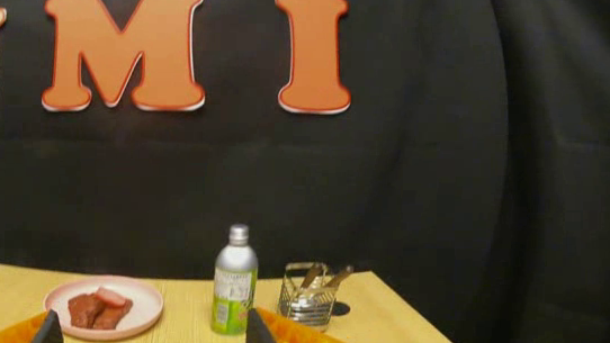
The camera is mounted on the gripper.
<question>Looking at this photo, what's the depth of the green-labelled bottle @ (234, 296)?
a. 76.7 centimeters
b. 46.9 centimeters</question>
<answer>b</answer>
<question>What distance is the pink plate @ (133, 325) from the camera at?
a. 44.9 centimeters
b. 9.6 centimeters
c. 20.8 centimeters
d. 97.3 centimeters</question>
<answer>a</answer>
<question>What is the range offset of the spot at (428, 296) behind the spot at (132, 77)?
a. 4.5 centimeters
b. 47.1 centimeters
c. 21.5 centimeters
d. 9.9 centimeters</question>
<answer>c</answer>
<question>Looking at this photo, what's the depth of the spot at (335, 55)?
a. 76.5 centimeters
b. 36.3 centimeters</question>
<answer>a</answer>
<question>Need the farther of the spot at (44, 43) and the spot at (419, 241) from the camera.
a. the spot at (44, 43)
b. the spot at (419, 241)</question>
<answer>b</answer>
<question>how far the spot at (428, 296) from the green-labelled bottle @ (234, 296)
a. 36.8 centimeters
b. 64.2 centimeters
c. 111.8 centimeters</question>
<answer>b</answer>
